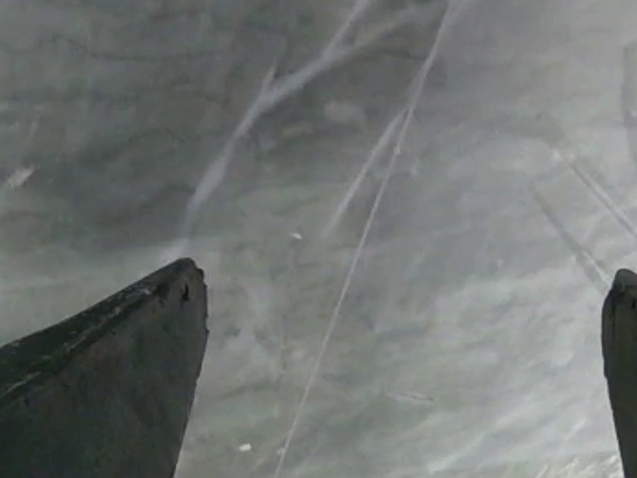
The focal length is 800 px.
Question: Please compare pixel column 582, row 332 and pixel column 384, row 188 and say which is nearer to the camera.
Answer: pixel column 384, row 188

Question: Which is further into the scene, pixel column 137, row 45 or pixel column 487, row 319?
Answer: pixel column 487, row 319

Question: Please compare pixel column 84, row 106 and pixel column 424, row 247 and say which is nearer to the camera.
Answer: pixel column 84, row 106

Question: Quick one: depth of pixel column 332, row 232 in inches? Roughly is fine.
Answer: 7

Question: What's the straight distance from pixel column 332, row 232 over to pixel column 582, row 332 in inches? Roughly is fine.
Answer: 4

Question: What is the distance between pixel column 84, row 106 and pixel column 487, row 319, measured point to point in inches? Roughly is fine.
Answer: 5

